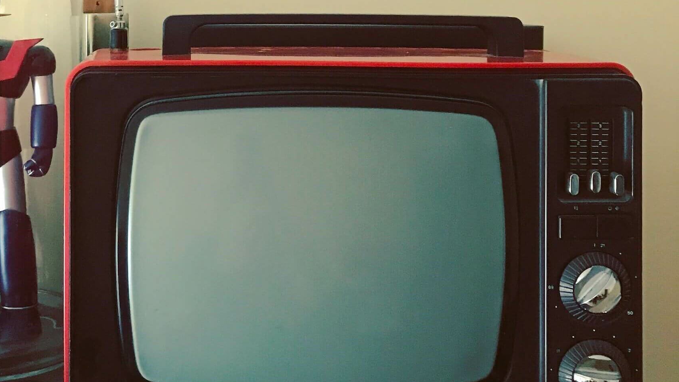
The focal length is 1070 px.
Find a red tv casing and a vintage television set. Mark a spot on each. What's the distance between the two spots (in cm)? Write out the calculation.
Red tv casing: pixel (372, 68), depth: about 67.3 cm
Vintage television set: pixel (354, 226), depth: about 66.8 cm
Offset in the image plane: about 10.1 cm
Depth offset = 67.3 - 66.8 = 0.5 cm
Straight-line distance = sqrt(offset in the image plane^2 + depth offset^2) = sqrt(10.1^2 + 0.5^2) = 10.1 cm
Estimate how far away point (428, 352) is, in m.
0.685
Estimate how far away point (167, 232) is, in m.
0.672
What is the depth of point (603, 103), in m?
0.673
